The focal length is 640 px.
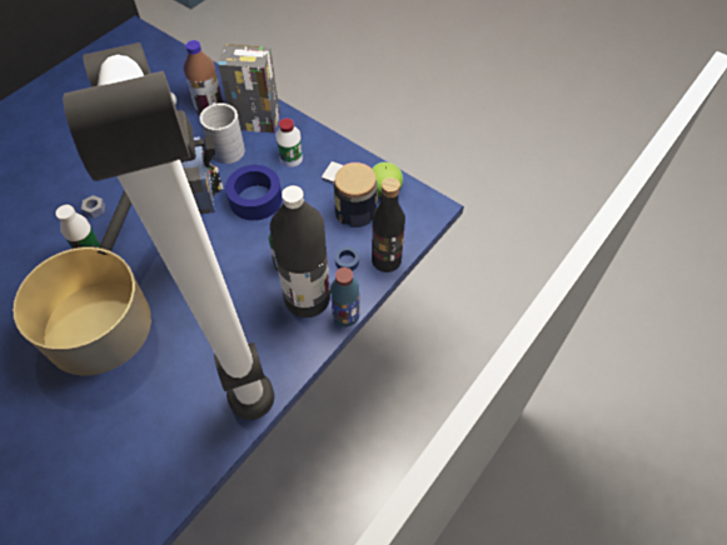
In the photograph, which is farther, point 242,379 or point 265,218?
point 265,218

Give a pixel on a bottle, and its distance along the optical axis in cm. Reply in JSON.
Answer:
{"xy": [300, 255], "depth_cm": 102.5}

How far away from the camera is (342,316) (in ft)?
3.81

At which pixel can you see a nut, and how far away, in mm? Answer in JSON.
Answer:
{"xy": [91, 203], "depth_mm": 1336}

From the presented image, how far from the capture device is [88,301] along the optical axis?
1.22 meters

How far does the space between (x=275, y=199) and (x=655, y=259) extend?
4.749 ft

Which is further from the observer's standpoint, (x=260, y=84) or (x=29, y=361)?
(x=260, y=84)

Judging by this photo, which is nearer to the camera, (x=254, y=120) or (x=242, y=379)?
(x=242, y=379)

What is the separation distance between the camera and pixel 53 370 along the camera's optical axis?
3.757 feet

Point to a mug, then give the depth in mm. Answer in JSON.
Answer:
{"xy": [224, 136], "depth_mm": 1338}

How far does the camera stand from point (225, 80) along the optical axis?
1.34 metres

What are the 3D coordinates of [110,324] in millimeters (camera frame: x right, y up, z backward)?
(-469, -96, -1190)

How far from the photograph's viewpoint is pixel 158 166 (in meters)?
0.45

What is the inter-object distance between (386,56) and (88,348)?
203.1cm

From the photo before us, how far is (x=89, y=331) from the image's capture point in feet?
3.88

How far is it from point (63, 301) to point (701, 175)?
7.179 feet

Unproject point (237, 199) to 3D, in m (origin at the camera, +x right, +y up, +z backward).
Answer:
(-0.255, 0.148, -1.292)

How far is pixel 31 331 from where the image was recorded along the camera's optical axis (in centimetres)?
112.3

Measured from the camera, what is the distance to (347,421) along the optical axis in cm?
185.9

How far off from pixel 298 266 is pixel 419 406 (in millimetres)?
962
